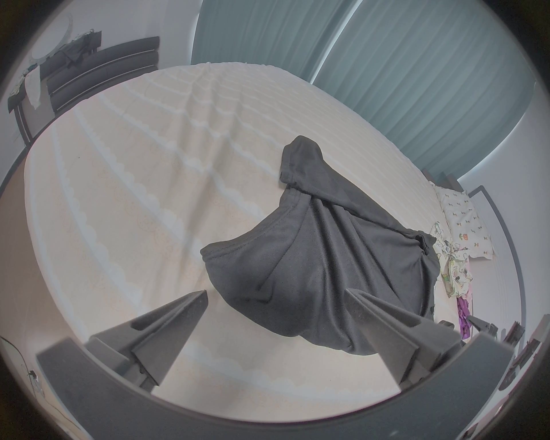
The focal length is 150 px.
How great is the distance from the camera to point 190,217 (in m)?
0.14

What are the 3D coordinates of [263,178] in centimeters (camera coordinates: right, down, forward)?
(-1.5, -5.8, 20.6)

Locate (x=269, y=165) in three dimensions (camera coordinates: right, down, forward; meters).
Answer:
(-0.007, -0.084, 0.224)

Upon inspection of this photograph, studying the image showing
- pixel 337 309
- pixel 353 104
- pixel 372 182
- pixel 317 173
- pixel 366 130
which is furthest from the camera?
pixel 353 104

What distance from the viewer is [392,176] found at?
1.460 ft

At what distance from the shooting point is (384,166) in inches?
18.17

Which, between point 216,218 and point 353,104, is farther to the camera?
point 353,104

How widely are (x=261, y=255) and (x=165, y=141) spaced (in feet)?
0.71

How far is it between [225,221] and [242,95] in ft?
1.27

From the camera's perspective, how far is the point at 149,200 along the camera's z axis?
135mm

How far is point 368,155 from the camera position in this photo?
43.6cm

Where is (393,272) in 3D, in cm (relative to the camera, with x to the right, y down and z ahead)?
(21.5, 9.5, 21.4)

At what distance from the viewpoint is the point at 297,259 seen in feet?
0.53

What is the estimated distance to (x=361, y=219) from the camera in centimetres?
23.5

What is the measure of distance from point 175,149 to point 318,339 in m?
0.29

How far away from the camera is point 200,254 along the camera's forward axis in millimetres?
130

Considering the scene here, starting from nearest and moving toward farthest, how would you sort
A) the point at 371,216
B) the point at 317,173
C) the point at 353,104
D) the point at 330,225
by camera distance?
the point at 330,225
the point at 317,173
the point at 371,216
the point at 353,104

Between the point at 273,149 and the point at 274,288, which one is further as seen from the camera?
the point at 273,149

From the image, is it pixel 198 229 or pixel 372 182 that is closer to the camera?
pixel 198 229

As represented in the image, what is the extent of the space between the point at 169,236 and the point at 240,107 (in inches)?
12.57

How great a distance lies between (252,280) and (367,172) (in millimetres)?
403

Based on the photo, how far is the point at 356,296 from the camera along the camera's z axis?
0.248ft

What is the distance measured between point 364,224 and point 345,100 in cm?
144.9
